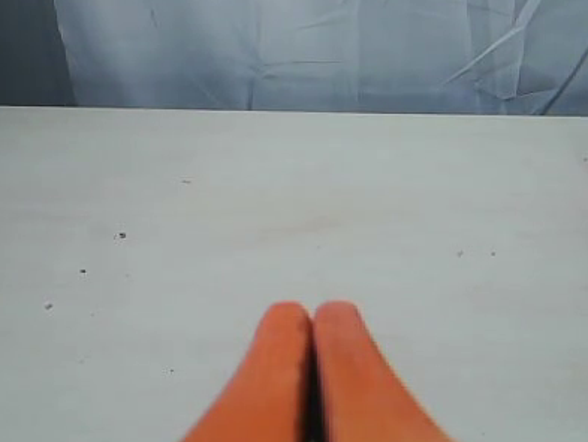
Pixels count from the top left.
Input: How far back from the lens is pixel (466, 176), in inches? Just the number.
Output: 22.9
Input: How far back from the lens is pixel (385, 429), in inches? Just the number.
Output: 3.2
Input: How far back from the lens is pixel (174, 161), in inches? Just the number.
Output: 24.0
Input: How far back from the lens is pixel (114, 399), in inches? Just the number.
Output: 15.1
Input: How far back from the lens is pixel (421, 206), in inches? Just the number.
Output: 21.3
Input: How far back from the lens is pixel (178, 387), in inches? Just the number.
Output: 15.3
